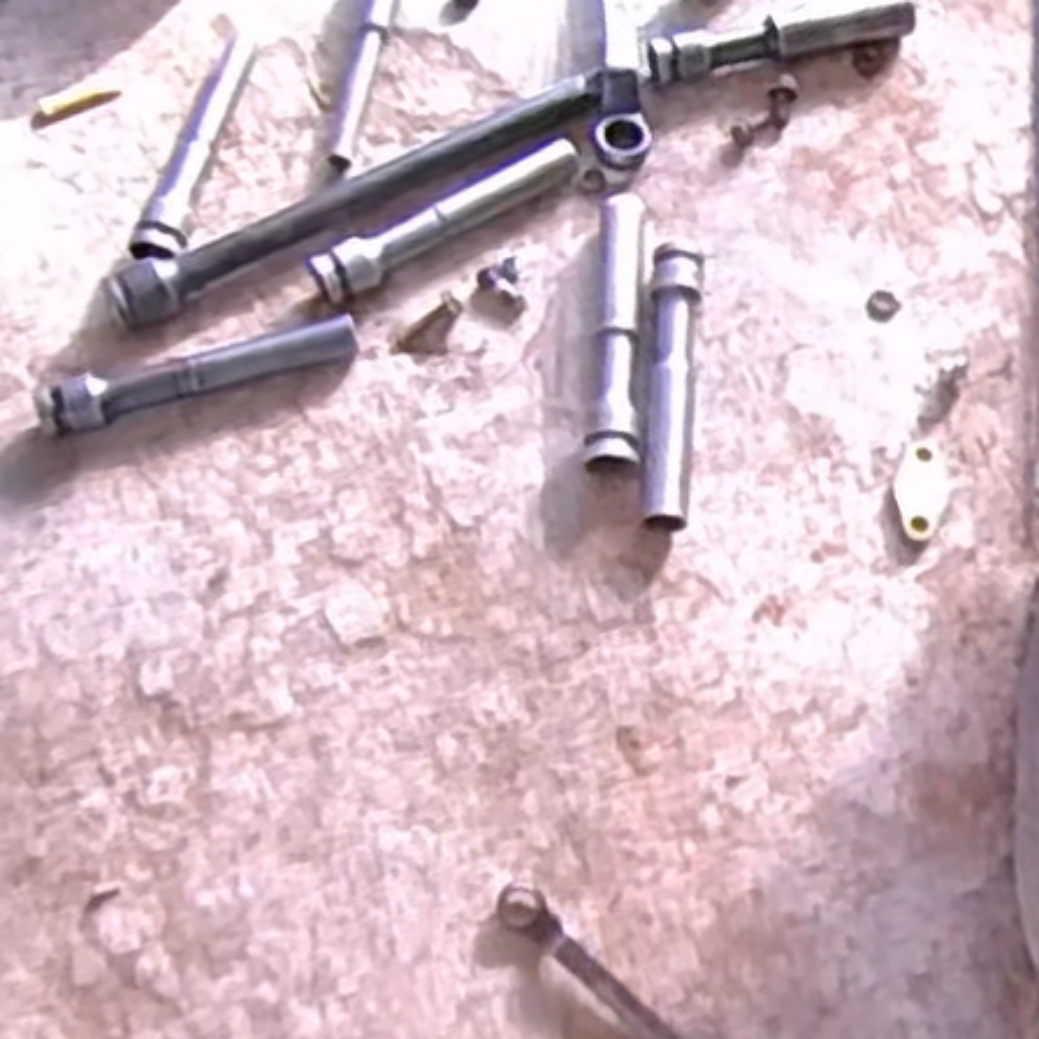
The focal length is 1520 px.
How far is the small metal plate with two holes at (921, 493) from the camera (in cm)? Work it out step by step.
Edge pixels: (938, 447), (904, 536)
True size ≈ 3.9 cm
Apparent size = √((938 - 904)² + (536 - 447)²) = 95 px
Depth = focal length · true size / apparent size = 1520 · 3.9 / 95 = 62.4 cm
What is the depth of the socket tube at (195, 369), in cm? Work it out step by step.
Edge pixels: (38, 415), (358, 340)
True size ≈ 13.3 cm
Apparent size = √((358 - 38)² + (415 - 340)²) = 329 px
Depth = focal length · true size / apparent size = 1520 · 13.3 / 329 = 61.4 cm
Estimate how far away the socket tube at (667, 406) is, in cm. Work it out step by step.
Edge pixels: (678, 246), (660, 528)
True size ≈ 11.7 cm
Apparent size = √((678 - 660)² + (528 - 246)²) = 283 px
Depth = focal length · true size / apparent size = 1520 · 11.7 / 283 = 62.8 cm
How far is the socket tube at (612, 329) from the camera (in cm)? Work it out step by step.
Edge pixels: (619, 193), (610, 468)
True size ≈ 11.6 cm
Apparent size = √((619 - 610)² + (468 - 193)²) = 275 px
Depth = focal length · true size / apparent size = 1520 · 11.6 / 275 = 64.1 cm
